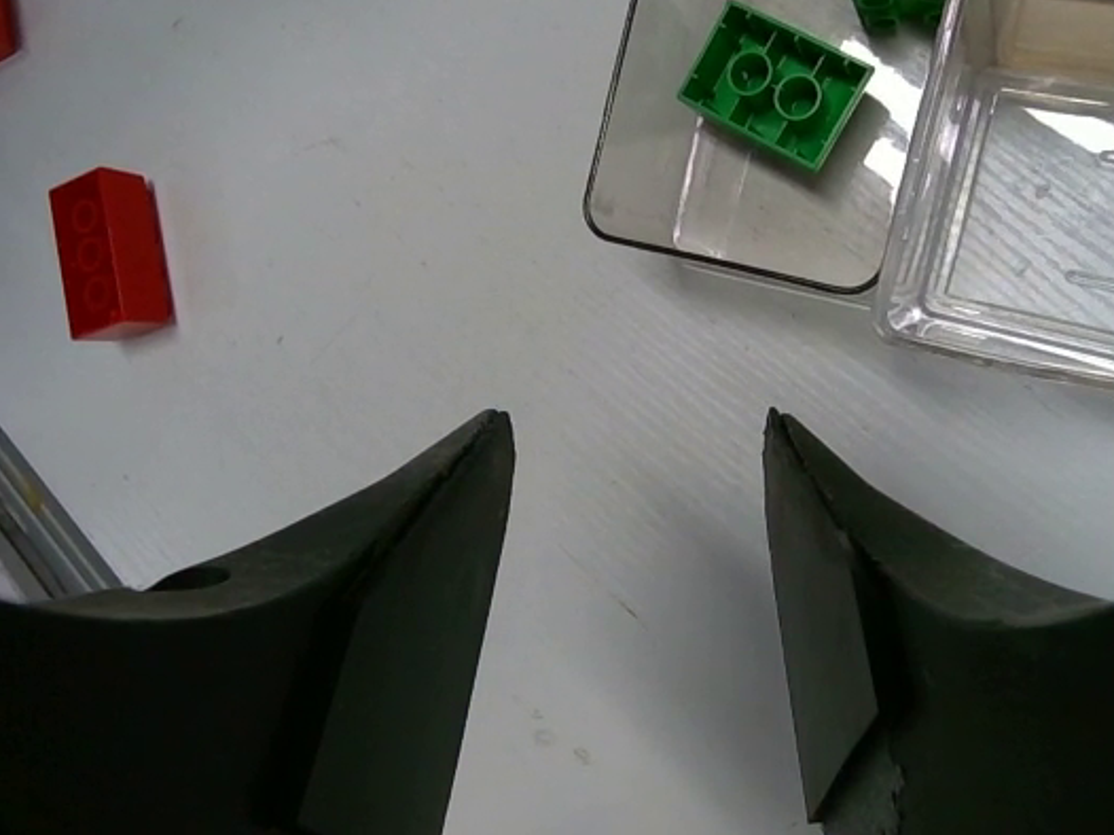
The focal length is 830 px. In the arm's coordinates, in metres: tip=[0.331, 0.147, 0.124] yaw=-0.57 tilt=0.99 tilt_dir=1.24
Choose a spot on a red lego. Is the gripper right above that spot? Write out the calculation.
Red lego: at (111, 251)
Going straight down, the gripper lands at: (773, 418)
Gap right in the picture ≈ -0.260 m
Gap up in the picture ≈ 0.060 m
Picture right, in the arm's axes = (cos(yaw), sin(yaw)) = (cos(-0.57), sin(-0.57)) = (0.842, -0.540)
Picture up, in the arm's axes = (-sin(yaw), cos(yaw)) = (0.540, 0.842)
Move = gap right · picture right + gap up · picture up = -0.260 · (0.842, -0.540) + 0.060 · (0.540, 0.842) = (-0.187, 0.191) m
Target = tip + move = (0.331, 0.147) + (-0.187, 0.191) = (0.144, 0.338) m
Length of the move = √((-0.187)² + 0.191²) = 0.267 m
Lined up (within 0.02 m)? 0.267 ≥ 0.02, so no
